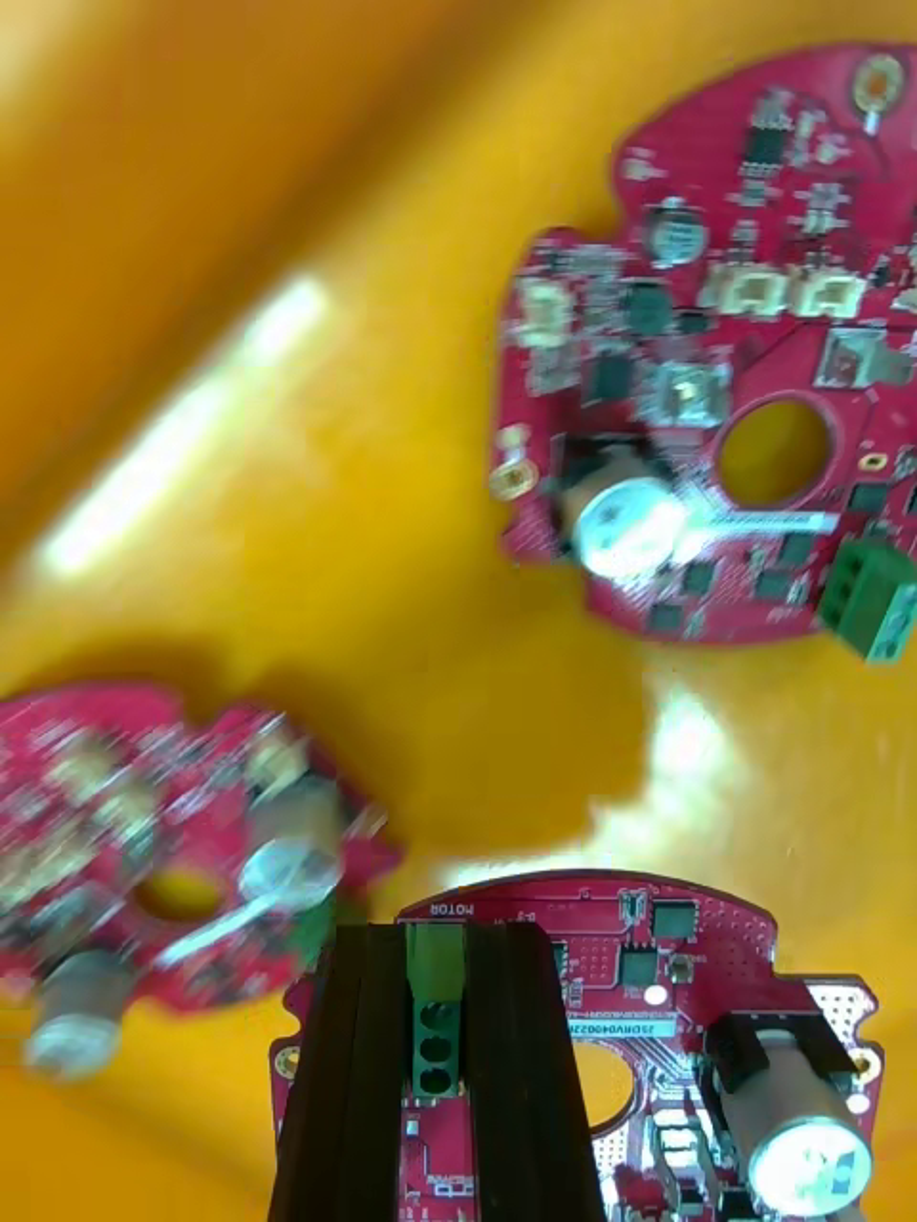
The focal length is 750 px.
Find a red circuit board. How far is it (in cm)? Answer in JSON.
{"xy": [797, 239], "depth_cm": 10.2}
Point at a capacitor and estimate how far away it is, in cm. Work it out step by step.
Position in the image: (621, 520)
Edge pixels: (592, 474), (656, 569)
Span in the image = sqrt((656 - 592)**2 + (569 - 474)**2) = 115 px
True span ~ 1.7 cm
Depth = focal length * true span / span in the image = 750 * 1.7 / 115 = 11.1 cm
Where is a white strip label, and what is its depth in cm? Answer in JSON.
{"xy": [625, 1024], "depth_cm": 11.5}
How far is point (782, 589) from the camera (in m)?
0.132
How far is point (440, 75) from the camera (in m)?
0.103
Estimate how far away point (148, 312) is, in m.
0.112
